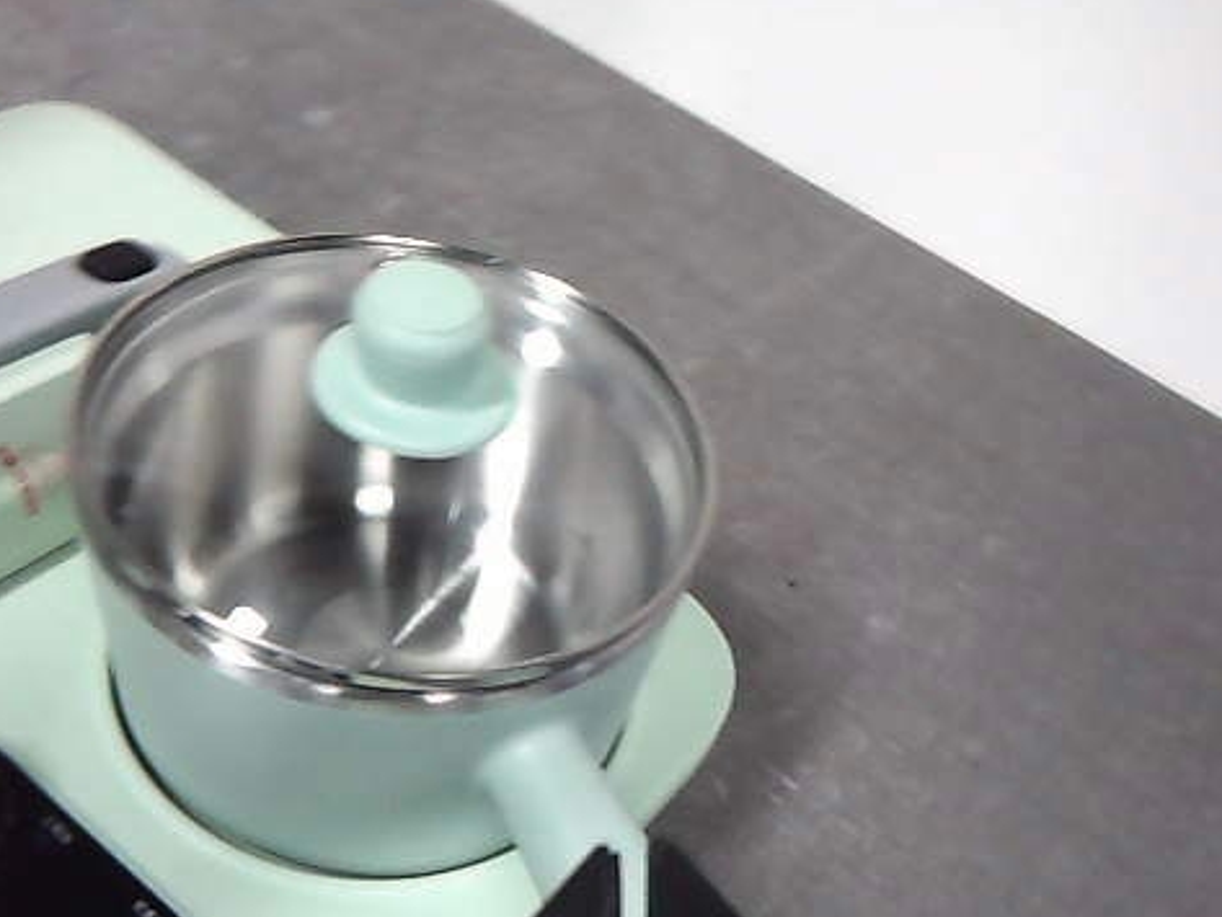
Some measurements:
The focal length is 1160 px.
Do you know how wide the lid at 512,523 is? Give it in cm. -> 15.4 cm.
